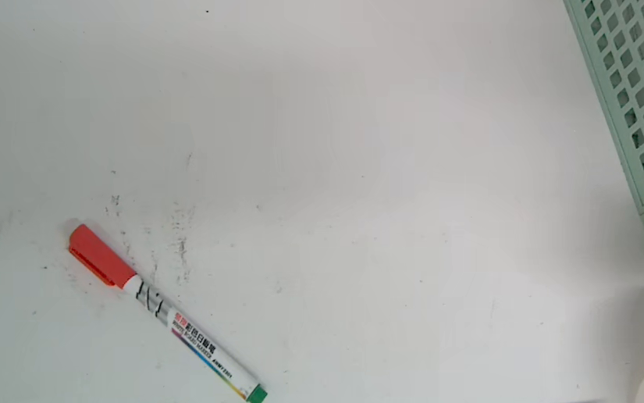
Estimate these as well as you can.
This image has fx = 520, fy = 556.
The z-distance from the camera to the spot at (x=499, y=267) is 0.387m.
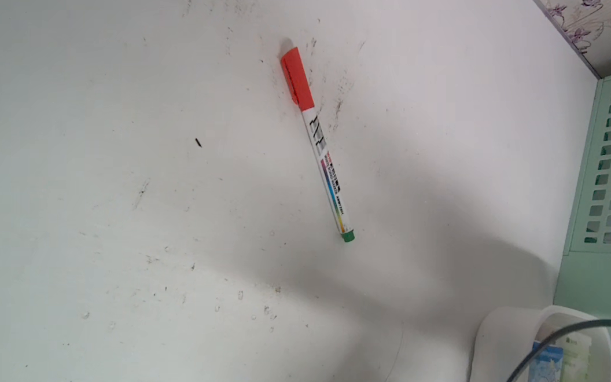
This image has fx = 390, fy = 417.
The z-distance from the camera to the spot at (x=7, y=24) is 0.223m.
